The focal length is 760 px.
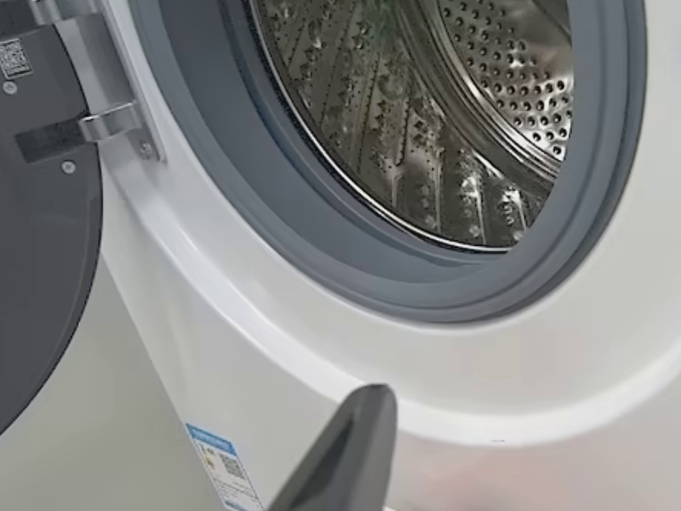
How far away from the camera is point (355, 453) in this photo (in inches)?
3.44

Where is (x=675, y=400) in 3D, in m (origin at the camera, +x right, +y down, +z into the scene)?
(0.151, 0.067, 0.320)

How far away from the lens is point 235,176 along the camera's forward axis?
0.49 metres

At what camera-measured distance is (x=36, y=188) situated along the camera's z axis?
50.6 centimetres

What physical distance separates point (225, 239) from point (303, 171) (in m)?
0.07

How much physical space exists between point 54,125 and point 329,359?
219 mm

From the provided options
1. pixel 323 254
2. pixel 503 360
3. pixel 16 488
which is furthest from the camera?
pixel 16 488

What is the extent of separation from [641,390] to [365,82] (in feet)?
1.39

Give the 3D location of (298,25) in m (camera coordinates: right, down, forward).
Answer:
(-0.031, -0.186, 0.641)

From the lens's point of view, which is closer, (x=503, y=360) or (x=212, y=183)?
(x=503, y=360)

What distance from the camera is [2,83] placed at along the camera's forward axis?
0.48 m

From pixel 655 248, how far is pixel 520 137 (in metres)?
0.40

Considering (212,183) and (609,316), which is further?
(212,183)

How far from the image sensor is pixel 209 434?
670mm

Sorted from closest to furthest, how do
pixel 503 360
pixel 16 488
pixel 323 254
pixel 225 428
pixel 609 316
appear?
pixel 609 316
pixel 503 360
pixel 323 254
pixel 225 428
pixel 16 488

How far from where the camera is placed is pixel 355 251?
48.0 cm

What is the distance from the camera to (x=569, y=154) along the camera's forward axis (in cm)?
31.4

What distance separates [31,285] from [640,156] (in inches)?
15.21

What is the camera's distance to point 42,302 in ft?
1.73

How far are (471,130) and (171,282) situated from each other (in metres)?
0.31

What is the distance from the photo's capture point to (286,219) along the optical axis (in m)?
0.49

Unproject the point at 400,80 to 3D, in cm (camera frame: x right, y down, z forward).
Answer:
(5.5, -15.9, 69.7)

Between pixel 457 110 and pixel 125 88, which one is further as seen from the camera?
pixel 457 110
